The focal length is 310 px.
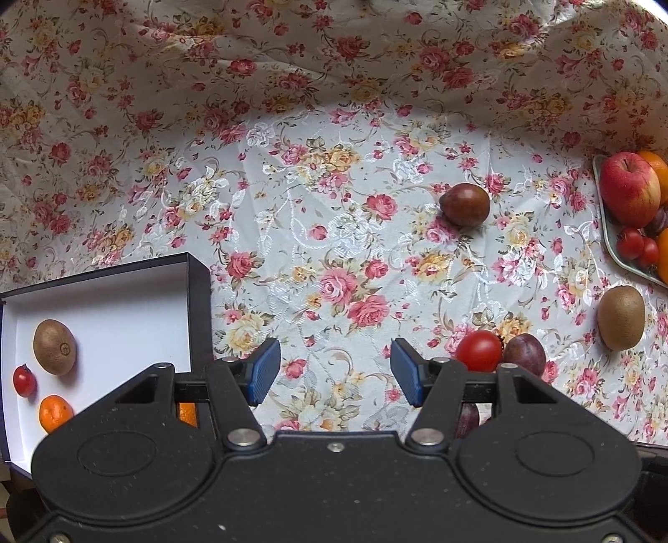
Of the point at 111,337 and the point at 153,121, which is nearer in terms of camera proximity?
the point at 111,337

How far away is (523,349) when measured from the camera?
17.9 cm

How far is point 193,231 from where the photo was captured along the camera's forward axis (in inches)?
9.73

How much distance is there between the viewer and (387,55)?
23.2 centimetres

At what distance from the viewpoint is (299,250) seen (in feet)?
0.773

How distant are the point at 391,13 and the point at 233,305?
27.8cm

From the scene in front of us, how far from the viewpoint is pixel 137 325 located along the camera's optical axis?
0.722 feet

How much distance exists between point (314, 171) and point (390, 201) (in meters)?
0.070

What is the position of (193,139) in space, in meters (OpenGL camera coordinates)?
(-0.149, 0.137, -0.278)

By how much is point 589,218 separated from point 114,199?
0.494m

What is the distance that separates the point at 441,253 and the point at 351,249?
2.71 inches

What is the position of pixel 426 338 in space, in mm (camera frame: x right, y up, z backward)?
(63, -46, -211)

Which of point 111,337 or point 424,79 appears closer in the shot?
point 111,337

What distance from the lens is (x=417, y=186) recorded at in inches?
9.75

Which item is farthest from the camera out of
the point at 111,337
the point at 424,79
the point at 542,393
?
the point at 424,79

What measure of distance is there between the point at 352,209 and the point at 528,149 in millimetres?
199

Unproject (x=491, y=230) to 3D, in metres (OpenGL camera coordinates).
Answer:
(0.126, 0.034, -0.233)

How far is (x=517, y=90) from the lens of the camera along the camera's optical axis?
21.8cm

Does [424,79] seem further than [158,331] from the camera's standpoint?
Yes

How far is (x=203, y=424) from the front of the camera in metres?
0.165

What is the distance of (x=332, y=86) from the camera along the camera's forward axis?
0.263 m

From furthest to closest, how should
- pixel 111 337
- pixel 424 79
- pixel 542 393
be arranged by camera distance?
pixel 424 79, pixel 111 337, pixel 542 393

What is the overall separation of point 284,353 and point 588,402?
257 mm
